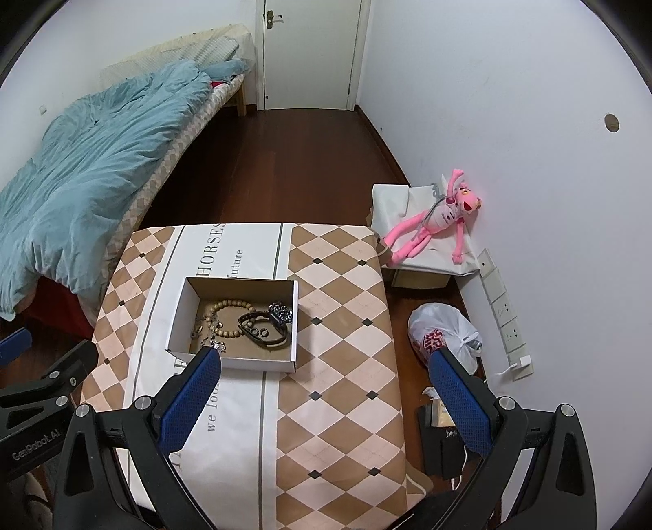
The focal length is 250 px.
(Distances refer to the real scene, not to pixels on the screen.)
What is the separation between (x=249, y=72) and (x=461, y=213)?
194.7 cm

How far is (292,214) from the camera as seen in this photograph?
117.2cm

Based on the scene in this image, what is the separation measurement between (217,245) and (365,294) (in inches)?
11.84

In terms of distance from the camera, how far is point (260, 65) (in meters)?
1.533

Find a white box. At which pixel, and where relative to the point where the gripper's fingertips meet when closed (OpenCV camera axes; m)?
[424,261], offset (0.337, -0.090, 0.674)

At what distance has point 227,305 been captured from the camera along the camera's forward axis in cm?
39.6

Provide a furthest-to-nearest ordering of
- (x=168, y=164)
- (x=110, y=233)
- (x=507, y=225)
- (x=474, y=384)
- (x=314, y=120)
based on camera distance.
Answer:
(x=314, y=120) > (x=168, y=164) > (x=507, y=225) > (x=110, y=233) > (x=474, y=384)

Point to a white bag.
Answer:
(443,334)

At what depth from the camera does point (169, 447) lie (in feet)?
0.184

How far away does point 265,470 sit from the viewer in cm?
26.3

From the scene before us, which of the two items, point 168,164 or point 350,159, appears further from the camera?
point 350,159

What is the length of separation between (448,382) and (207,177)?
156.2 centimetres

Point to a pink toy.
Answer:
[431,224]

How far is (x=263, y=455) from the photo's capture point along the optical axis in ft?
0.904

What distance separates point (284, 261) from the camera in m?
0.458

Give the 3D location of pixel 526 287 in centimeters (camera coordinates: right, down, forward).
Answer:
(56.8, 3.0, 53.7)

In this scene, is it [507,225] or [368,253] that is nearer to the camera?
[368,253]

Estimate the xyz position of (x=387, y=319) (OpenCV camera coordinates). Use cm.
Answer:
(10.6, 7.0, 40.8)

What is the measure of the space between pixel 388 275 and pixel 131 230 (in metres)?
0.842

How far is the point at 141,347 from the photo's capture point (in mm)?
337
